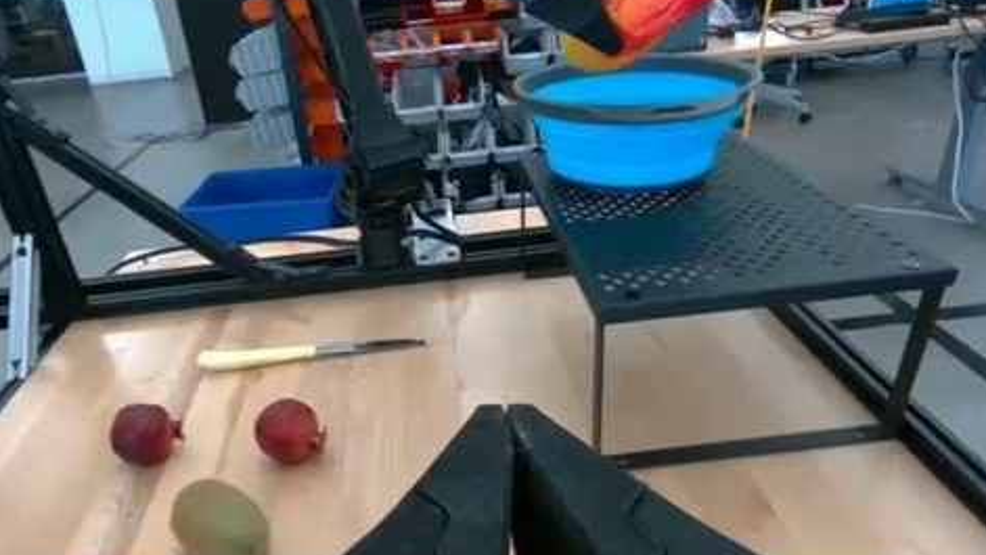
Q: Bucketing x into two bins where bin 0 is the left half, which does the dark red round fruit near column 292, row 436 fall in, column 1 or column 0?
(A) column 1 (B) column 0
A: B
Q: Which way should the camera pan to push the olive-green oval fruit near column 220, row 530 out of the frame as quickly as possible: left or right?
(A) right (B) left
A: A
